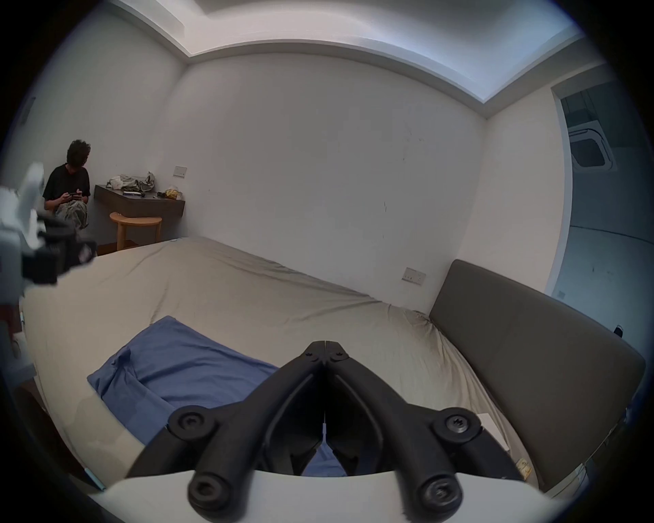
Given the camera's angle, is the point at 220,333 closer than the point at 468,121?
Yes

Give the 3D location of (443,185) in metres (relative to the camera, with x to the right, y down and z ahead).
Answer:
(0.865, -0.565, 1.197)

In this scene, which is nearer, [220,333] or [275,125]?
[220,333]

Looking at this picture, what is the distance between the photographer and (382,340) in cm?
83.8

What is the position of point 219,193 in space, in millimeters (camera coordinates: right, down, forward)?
(-867, -550, 1335)

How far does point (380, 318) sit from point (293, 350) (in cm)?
64.1

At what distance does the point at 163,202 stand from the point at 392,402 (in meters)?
1.77

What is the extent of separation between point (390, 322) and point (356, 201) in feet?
2.69

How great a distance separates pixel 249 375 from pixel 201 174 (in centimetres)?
161.5

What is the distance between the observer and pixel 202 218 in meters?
1.39

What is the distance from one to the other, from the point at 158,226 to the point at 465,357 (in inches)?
85.65

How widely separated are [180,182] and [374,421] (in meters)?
2.03

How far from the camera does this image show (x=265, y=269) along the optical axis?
1.22 m

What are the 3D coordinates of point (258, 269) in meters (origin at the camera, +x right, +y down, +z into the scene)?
(-0.439, 0.047, 1.182)

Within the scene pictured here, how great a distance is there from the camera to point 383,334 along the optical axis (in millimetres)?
907

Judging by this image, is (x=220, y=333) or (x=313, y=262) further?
(x=313, y=262)

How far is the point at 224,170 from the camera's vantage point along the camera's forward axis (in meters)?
1.29

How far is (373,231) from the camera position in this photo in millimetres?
1313

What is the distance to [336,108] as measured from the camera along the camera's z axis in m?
1.15

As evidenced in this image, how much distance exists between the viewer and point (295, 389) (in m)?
0.07

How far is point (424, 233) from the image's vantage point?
1281 millimetres
